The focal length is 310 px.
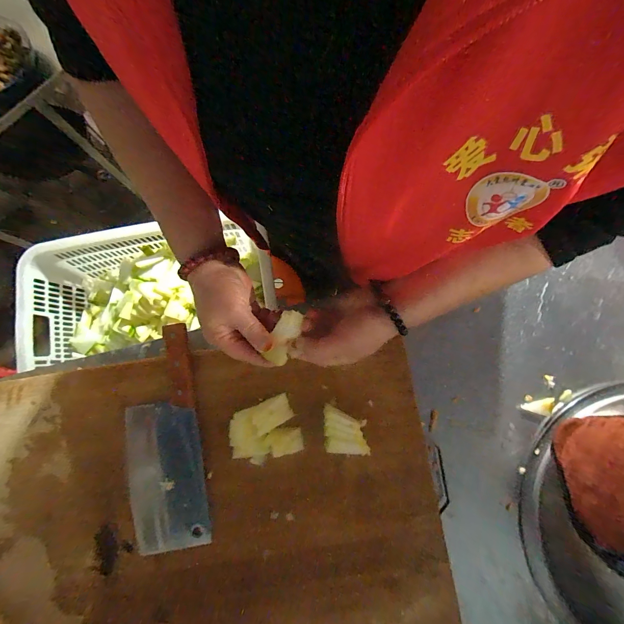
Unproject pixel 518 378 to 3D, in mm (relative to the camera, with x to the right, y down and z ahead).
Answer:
(306, 99, 458)

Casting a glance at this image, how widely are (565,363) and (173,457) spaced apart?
1.912 ft

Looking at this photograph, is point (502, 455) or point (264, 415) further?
point (502, 455)

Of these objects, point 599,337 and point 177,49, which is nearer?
point 177,49

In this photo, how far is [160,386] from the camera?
17.27 inches

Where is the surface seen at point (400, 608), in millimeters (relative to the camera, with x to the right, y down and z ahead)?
(110, 367, 382)

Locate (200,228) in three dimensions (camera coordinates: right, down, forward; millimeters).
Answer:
(-112, -84, 310)

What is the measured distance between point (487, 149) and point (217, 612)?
1.856 ft

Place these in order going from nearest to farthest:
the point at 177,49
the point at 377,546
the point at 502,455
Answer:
1. the point at 177,49
2. the point at 377,546
3. the point at 502,455

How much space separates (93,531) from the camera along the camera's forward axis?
16.75 inches

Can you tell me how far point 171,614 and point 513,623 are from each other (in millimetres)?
440

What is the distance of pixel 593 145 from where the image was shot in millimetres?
128

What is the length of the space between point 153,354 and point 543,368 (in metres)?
0.590

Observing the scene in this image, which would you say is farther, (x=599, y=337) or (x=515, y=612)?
(x=599, y=337)

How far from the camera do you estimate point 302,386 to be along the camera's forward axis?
1.470ft

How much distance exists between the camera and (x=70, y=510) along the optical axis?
42.9 centimetres

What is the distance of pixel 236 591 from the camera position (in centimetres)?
40.1

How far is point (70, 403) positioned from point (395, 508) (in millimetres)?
473

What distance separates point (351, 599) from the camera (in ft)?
1.273

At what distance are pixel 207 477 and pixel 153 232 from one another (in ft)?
1.791

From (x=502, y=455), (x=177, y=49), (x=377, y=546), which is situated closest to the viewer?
(x=177, y=49)

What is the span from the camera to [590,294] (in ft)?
1.552

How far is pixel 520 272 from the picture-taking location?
28.8 cm
